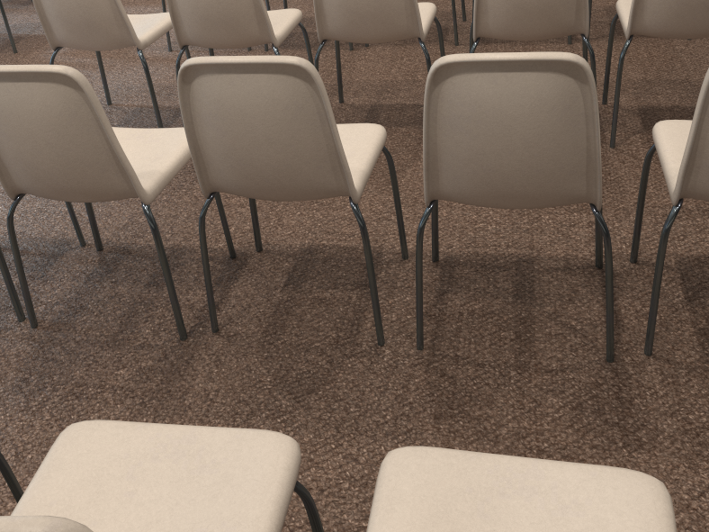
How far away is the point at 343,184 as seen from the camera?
6.73ft

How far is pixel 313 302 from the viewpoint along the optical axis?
2.49 m

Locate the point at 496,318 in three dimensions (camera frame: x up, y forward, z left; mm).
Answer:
(-146, 2349, -410)

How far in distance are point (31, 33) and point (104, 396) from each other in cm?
375

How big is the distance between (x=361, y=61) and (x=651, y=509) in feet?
10.6

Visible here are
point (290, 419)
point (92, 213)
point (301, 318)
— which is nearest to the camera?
point (290, 419)

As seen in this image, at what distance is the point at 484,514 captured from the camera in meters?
1.29

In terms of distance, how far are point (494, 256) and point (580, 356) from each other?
0.50 meters

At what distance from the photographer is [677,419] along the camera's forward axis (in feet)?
6.54

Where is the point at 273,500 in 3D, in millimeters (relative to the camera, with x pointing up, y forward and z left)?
(-361, 1329, 127)

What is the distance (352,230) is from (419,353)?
26.2 inches

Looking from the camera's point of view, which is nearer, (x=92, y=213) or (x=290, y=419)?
(x=290, y=419)

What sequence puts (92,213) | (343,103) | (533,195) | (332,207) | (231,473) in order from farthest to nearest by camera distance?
(343,103)
(332,207)
(92,213)
(533,195)
(231,473)

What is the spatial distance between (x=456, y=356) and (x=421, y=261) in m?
0.30

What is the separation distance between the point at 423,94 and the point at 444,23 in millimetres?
1034

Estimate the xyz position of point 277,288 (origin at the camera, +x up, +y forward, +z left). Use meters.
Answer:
(-0.07, 2.56, 0.24)

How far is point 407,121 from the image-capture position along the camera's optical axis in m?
3.47

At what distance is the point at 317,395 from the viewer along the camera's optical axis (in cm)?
217

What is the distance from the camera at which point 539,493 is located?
1306 mm

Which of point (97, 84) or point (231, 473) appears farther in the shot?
point (97, 84)

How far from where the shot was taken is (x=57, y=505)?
137 cm

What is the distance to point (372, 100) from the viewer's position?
369 centimetres

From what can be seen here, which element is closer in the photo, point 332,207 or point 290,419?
point 290,419
